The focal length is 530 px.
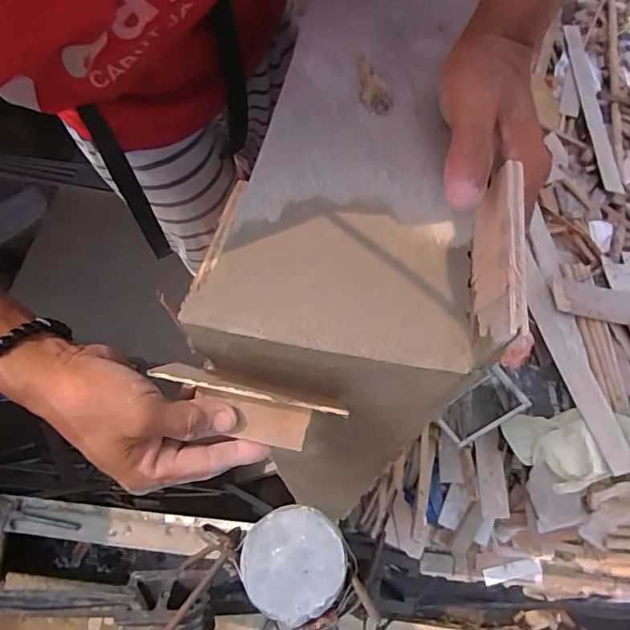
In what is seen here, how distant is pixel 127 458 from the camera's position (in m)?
0.302

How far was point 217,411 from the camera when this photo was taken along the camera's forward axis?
326 mm

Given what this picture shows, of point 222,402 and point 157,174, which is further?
point 157,174

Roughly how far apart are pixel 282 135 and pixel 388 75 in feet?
0.283

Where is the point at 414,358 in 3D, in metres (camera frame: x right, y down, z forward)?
(0.054, 0.024, 0.285)

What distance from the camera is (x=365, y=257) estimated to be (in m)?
0.306

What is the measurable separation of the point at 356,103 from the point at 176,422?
0.768ft

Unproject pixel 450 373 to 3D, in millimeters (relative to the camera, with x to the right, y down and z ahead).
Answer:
(74, 32, 287)

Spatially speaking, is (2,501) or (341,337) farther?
(2,501)

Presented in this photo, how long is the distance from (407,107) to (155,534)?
6.051ft

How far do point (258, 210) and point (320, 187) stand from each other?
1.60 inches

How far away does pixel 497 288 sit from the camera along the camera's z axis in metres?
0.261

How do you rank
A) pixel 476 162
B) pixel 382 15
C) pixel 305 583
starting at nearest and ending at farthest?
pixel 476 162, pixel 305 583, pixel 382 15

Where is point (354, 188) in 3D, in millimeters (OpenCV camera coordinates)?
(25, -78, 325)

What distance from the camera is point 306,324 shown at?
295 millimetres

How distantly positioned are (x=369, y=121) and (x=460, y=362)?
170 mm

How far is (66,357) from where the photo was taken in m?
0.313

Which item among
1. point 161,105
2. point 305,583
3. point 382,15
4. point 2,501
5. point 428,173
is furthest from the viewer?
point 2,501

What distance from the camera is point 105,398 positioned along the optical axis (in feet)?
0.978

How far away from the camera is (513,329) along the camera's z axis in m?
0.239

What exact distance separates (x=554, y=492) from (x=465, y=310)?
8.841 feet

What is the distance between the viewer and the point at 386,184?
1.066 ft

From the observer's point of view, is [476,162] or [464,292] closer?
[476,162]
